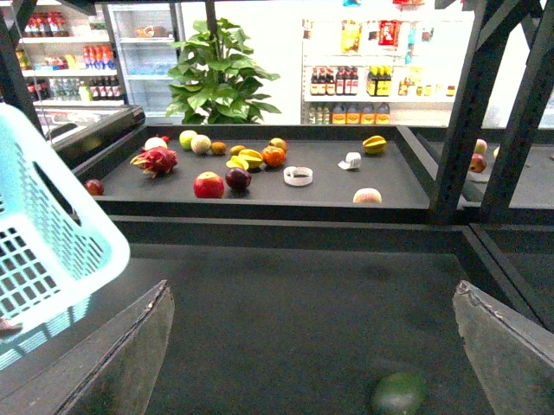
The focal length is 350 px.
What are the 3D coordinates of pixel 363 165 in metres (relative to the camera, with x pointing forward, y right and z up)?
(1.308, 0.325, 0.176)

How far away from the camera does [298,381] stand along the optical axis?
55.6 cm

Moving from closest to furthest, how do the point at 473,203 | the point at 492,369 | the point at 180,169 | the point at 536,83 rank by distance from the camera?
the point at 492,369
the point at 536,83
the point at 473,203
the point at 180,169

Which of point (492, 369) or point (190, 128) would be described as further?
point (190, 128)

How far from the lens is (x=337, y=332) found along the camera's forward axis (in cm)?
64.0

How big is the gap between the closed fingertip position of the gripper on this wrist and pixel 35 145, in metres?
0.45

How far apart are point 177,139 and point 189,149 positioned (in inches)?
6.12

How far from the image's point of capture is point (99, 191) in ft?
3.54

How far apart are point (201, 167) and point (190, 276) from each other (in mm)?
633

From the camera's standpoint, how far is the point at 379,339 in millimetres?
622

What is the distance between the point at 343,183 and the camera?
117.7 centimetres

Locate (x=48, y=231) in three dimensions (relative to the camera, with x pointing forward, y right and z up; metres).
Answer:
(0.515, -0.346, -0.029)

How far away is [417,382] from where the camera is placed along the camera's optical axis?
0.50m

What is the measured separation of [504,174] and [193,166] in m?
1.01

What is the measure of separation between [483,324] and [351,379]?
0.54m

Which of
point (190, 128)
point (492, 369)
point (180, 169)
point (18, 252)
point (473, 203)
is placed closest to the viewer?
point (492, 369)

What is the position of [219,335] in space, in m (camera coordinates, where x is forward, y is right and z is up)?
(0.641, -0.108, -0.232)

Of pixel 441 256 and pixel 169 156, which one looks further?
pixel 169 156

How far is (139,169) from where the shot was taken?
1326 mm

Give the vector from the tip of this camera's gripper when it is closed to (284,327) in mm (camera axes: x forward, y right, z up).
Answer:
(555, 5, -198)

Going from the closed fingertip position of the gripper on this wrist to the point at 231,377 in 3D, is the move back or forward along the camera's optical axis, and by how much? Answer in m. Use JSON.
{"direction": "forward", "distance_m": 0.467}

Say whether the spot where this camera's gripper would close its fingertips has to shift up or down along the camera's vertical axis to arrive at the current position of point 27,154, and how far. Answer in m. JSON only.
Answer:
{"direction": "up", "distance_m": 0.095}

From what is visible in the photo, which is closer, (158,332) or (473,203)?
(158,332)

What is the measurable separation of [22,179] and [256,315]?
1.493ft

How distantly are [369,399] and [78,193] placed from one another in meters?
0.50

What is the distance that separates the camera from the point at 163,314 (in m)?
0.09

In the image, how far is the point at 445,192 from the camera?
2.701 ft
